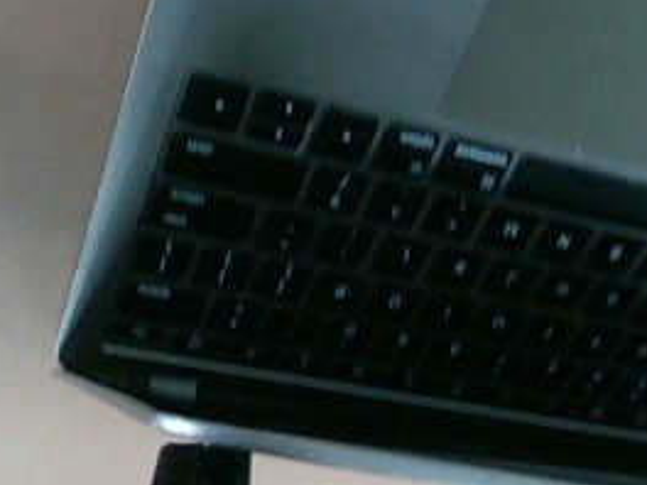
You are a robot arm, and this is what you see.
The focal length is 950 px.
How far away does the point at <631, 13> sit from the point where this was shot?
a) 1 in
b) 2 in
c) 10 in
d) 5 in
c
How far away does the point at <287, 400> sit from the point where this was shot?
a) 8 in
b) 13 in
b
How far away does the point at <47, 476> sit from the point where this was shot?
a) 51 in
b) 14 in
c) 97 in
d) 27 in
b
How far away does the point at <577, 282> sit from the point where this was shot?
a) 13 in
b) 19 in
a
